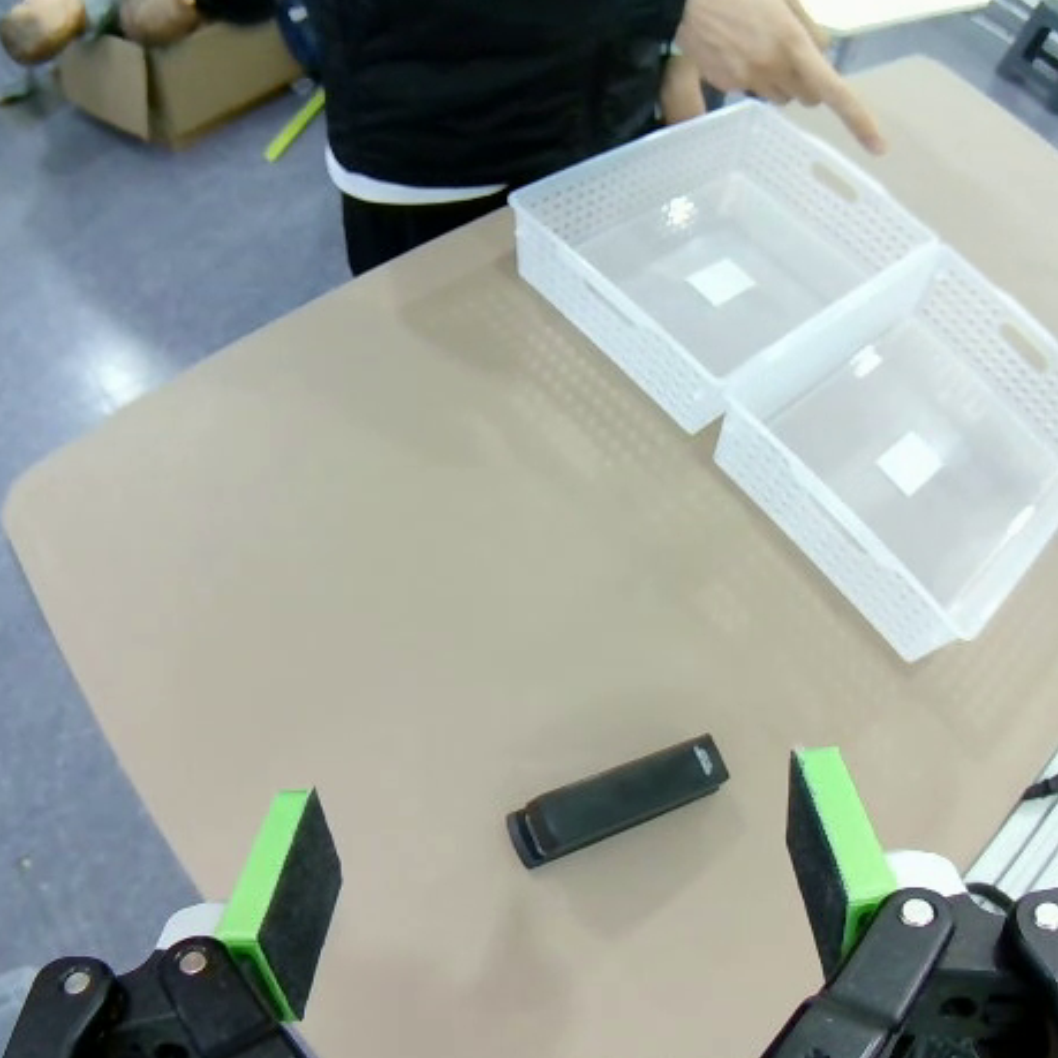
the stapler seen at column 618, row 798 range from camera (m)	0.413
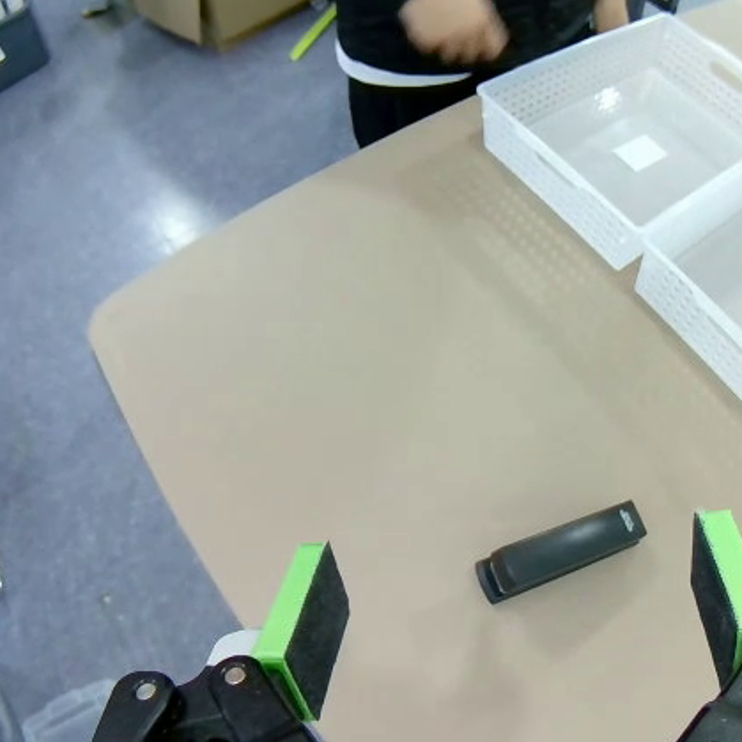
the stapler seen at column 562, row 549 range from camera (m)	0.413
